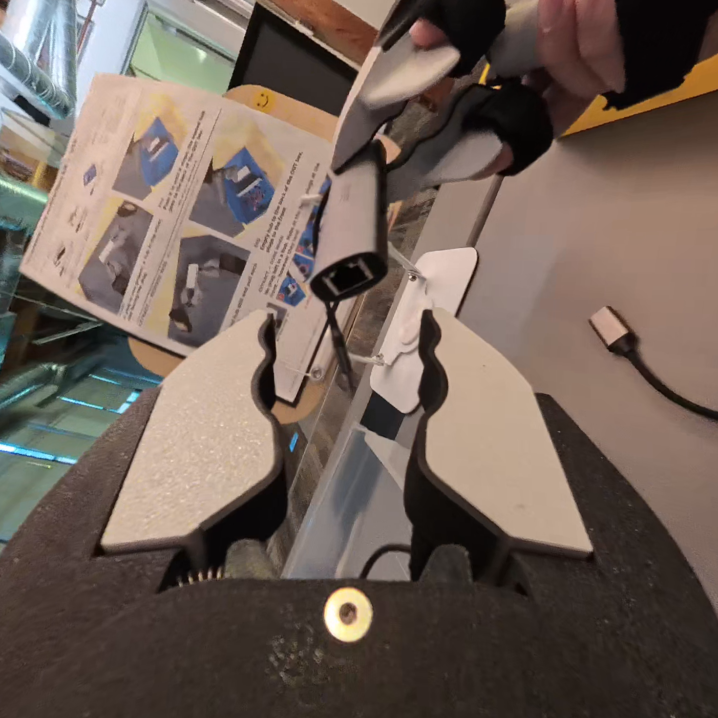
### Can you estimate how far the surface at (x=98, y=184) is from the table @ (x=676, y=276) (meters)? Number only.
0.591

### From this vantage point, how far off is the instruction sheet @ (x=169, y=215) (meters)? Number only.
0.430

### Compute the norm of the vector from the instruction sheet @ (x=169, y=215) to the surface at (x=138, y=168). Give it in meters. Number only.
0.076

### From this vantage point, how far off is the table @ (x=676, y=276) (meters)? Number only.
0.262

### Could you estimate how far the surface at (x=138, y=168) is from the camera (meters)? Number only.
0.442

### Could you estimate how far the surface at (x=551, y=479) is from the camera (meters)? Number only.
0.073

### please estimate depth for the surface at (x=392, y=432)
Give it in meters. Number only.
0.522

